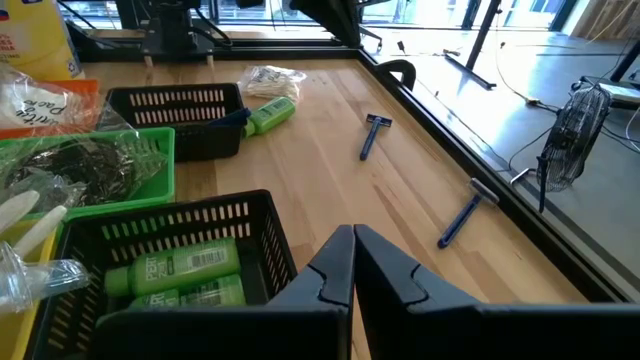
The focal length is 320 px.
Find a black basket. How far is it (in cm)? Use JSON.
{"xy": [176, 106], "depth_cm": 43.1}
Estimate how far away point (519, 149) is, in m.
2.139
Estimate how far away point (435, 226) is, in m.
0.354
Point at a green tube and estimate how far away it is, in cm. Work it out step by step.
Position in the image: (178, 268)
Edges: (167, 250), (175, 288)
Size in pixels = sqrt((175 - 167)^2 + (288 - 250)^2) = 39 px
Physical size: about 3.2 cm
Depth = focal length * physical size / size in pixels = 320 * 3.2 / 39 = 26.3 cm
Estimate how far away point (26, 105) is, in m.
0.336
